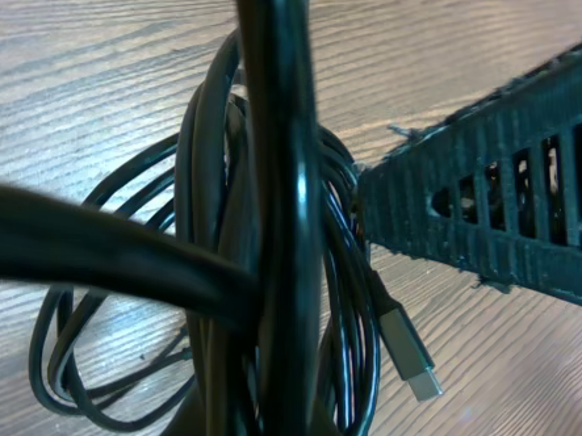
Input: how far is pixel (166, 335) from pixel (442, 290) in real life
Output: About 0.240 meters.
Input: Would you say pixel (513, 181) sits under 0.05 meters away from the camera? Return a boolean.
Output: False
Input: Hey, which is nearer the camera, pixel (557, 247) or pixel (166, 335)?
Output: Pixel (557, 247).
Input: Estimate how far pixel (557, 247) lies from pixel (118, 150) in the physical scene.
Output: About 0.262 meters.
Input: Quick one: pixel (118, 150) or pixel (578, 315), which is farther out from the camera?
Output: Pixel (578, 315).
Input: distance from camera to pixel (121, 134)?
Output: About 0.283 meters.
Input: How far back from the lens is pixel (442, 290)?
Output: About 0.381 meters.
